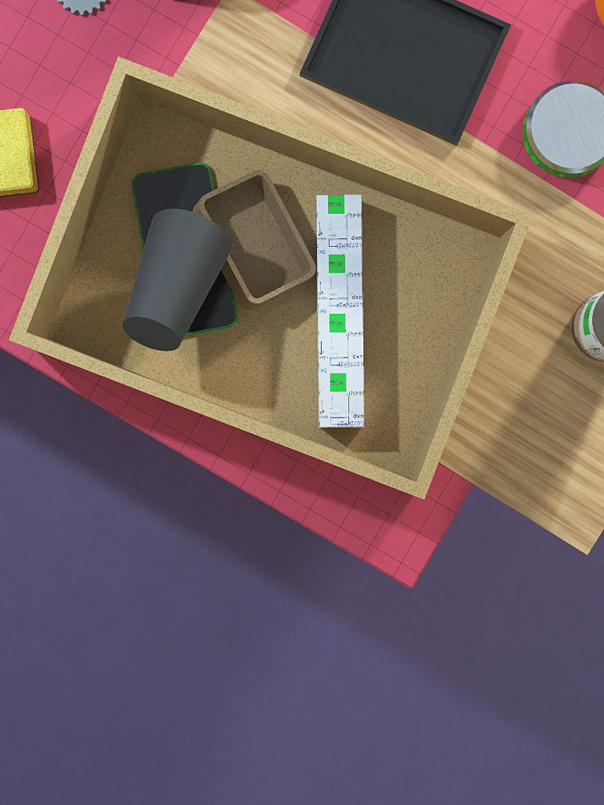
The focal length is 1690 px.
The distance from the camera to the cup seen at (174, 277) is 1.44 m.
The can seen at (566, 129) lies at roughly 1.53 m from the camera.
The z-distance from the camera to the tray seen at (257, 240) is 1.55 m.
